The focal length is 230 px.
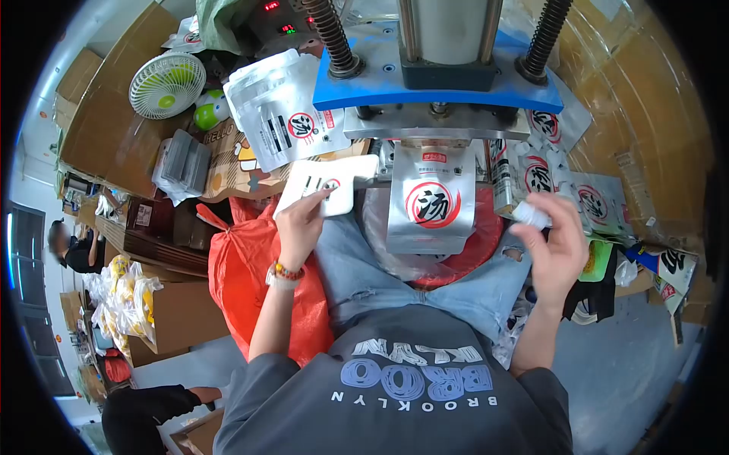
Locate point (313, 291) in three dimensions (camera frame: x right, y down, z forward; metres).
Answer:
(-0.113, 0.145, 0.474)

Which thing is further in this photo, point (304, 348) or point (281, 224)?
point (304, 348)

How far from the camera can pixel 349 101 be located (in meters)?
0.188

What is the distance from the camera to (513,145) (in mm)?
341

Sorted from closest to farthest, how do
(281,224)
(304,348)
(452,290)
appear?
(281,224), (304,348), (452,290)

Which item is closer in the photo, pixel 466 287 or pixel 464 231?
pixel 464 231

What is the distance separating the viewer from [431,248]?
0.374 m

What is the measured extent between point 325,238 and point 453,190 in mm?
319

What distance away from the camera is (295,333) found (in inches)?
17.93

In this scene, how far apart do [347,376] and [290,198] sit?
0.321 metres

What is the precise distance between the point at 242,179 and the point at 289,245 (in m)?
0.261

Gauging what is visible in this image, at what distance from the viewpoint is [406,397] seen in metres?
0.191

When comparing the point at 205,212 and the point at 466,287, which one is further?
the point at 466,287

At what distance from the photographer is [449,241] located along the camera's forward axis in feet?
1.169

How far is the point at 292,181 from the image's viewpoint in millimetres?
433

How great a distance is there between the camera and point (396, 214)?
338 mm

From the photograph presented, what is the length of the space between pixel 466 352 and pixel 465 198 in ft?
0.747

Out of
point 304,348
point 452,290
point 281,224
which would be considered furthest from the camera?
point 452,290

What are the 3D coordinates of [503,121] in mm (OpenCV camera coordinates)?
(167, -125, 229)

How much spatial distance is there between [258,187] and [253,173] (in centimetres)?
3.7

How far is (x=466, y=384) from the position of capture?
19.6cm

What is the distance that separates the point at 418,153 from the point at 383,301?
320 millimetres

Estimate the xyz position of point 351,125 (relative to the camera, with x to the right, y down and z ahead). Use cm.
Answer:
(-1.8, -12.0, 26.7)
